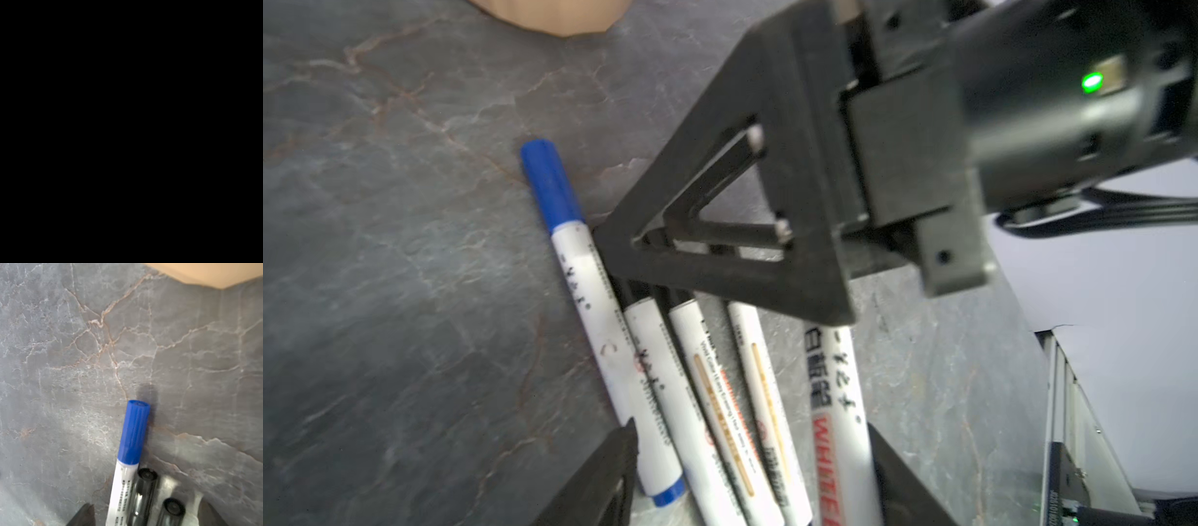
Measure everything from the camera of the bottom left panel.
wrist cam up-down from the gripper axis to the blue-capped pen at [134, 431]: Up by 33 mm
gripper lateral delta to the blue-capped pen at [134, 431]: Left by 6 mm
